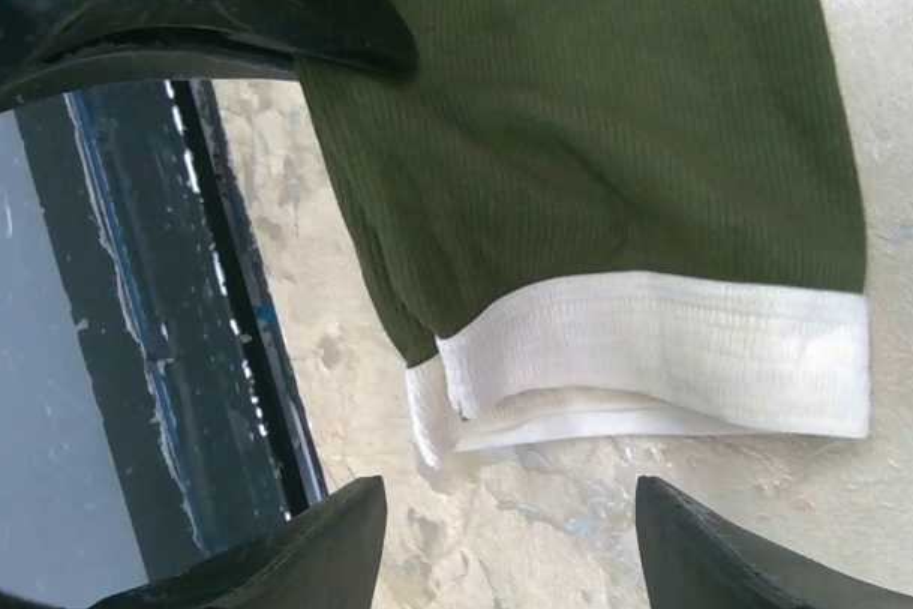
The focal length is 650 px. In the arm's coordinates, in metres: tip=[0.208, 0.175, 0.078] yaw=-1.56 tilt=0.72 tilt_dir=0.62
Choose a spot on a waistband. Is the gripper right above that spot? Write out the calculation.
Waistband: at (648, 360)
Going straight down, the gripper lands at: (599, 414)
Offset right in the picture ≈ 0.017 m
Offset up in the picture ≈ 0.021 m
Picture right, in the arm's axes = (cos(yaw), sin(yaw)) = (cos(-1.56), sin(-1.56)) = (0.011, -1.000)
Picture up, in the arm's axes = (-sin(yaw), cos(yaw)) = (1.000, 0.011)
Move = offset right · picture right + offset up · picture up = 0.017 · (0.011, -1.000) + 0.021 · (1.000, 0.011) = (0.021, -0.017) m
Goal = tip + move = (0.208, 0.175) + (0.021, -0.017) = (0.229, 0.158) m
Length of the move = √(0.021² + (-0.017)²) = 0.027 m
Lined up (within 0.02 m)? 0.027 ≥ 0.02, so no
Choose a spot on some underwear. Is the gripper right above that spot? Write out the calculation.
Underwear: at (588, 128)
Going straight down, the gripper lands at: (599, 414)
Offset right in the picture ≈ 0.001 m
Offset up in the picture ≈ 0.084 m
Picture right, in the arm's axes = (cos(yaw), sin(yaw)) = (cos(-1.56), sin(-1.56)) = (0.011, -1.000)
Picture up, in the arm's axes = (-sin(yaw), cos(yaw)) = (1.000, 0.011)
Move = offset right · picture right + offset up · picture up = 0.001 · (0.011, -1.000) + 0.084 · (1.000, 0.011) = (0.084, 0.000) m
Goal = tip + move = (0.208, 0.175) + (0.084, 0.000) = (0.292, 0.175) m
Length of the move = √(0.084² + 0.000²) = 0.084 m
Lined up (within 0.02 m)? 0.084 ≥ 0.02, so no
